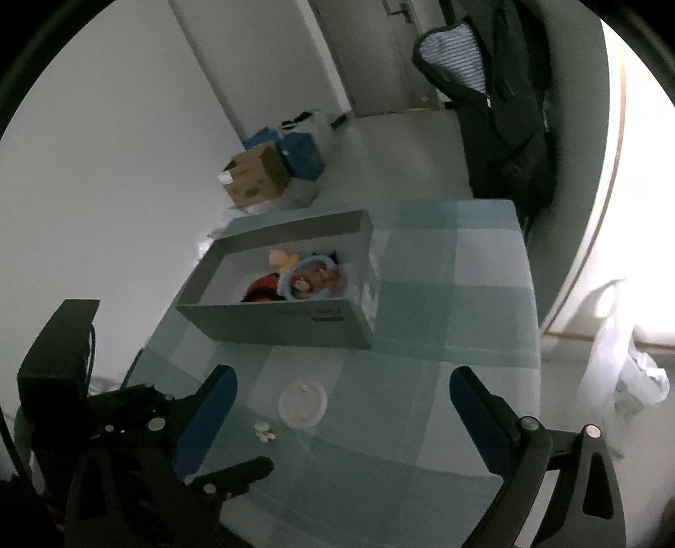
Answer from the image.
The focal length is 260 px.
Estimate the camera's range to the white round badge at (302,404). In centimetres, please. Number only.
18
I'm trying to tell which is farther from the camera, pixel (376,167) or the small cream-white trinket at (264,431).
pixel (376,167)
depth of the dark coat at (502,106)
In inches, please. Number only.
10
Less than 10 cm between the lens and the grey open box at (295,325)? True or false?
False.
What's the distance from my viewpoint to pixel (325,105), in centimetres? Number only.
182
